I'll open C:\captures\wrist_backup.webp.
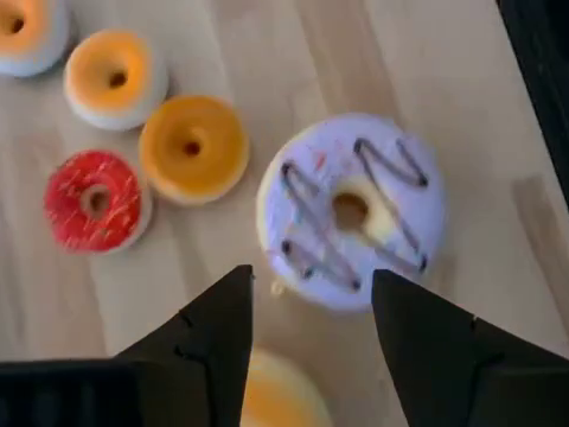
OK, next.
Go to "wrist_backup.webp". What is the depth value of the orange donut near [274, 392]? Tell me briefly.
I'd estimate 17.5 cm.
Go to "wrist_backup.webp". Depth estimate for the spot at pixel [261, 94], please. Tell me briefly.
Roughly 20.2 cm from the viewpoint.
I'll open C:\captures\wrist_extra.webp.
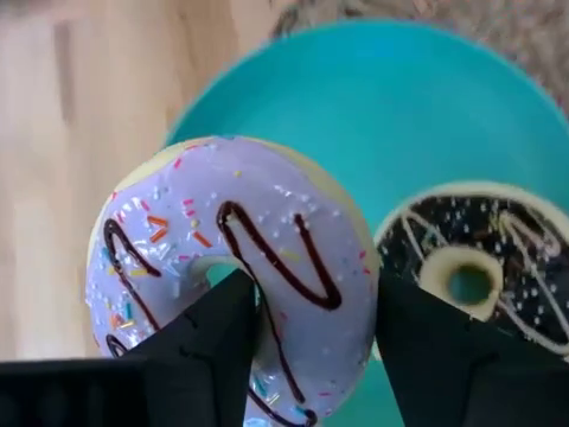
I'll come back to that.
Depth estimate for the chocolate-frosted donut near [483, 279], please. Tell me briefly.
Estimated at 14.2 cm.
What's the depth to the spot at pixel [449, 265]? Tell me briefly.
It's 14.9 cm away.
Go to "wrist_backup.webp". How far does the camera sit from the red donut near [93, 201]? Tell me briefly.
Depth: 18.7 cm.
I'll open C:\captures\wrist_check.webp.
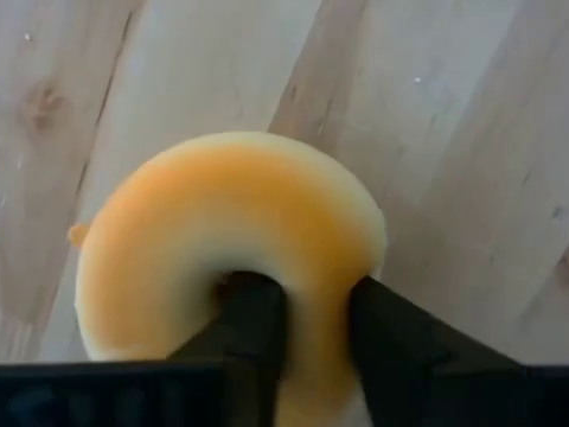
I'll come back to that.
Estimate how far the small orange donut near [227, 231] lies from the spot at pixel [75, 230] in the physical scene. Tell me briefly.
I get 6.2 cm.
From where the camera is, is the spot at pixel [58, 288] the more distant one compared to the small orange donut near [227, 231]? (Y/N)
Y
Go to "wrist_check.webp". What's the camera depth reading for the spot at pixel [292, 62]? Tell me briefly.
I'd say 10.5 cm.
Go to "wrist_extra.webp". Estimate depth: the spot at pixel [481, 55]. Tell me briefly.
Looks like 17.7 cm.
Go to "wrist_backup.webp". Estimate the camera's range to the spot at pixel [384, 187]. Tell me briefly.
Looks like 15.2 cm.
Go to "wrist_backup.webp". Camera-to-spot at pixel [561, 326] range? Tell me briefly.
Around 19.0 cm.
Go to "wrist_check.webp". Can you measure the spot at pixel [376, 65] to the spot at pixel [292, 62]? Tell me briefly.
Estimated: 2.3 cm.
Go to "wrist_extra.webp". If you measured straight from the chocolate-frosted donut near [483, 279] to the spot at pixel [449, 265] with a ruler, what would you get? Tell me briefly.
1.3 cm
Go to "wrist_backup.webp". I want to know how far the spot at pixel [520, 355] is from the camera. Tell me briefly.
I'd estimate 6.1 cm.
